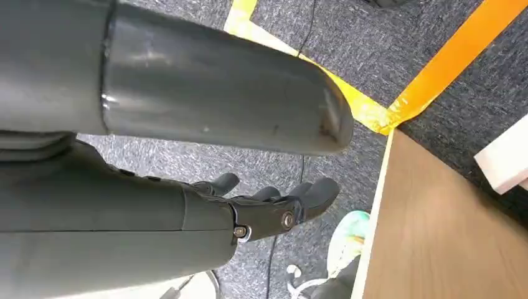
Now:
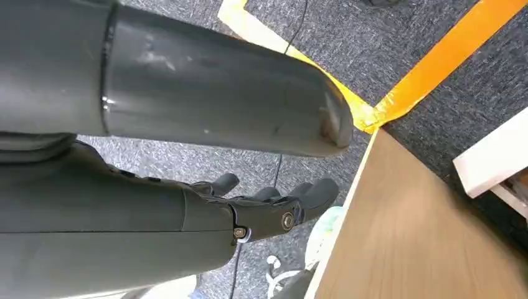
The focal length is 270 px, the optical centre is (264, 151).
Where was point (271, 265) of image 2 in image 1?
[292, 274]
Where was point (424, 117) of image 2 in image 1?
[441, 114]
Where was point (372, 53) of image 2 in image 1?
[382, 55]
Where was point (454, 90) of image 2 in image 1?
[469, 85]
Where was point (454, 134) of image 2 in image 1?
[473, 129]
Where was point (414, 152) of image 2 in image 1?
[432, 150]
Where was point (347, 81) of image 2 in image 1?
[358, 84]
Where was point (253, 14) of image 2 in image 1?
[259, 25]
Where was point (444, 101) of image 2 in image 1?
[460, 97]
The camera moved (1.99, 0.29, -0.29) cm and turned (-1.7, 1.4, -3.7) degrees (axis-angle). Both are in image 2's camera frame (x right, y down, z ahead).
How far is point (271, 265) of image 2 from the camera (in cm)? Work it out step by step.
In image 1: (292, 274)
Lens distortion: small
Without the rotation = (292, 274) rotated by (1.7, -1.4, 3.7) degrees = (277, 266)
Shift in x = 277 - 271 = 6 px, too small to triangulate
Depth ≈ 92.7 cm
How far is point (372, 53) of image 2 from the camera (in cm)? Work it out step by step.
In image 1: (382, 55)
Lens distortion: small
Without the rotation = (382, 55) rotated by (1.7, -1.4, 3.7) degrees = (382, 55)
Shift in x = 382 - 372 = 10 px
Pixels from centre = 382 - 264 = 118 px
Depth = (focal length × move right - pixels from centre × move ahead) / shift = (270 × 1.99 - 118 × (-0.29)) / 10 = (537.3 - (-34.22)) / 10 = 571.52 / 10 = 57.2 cm
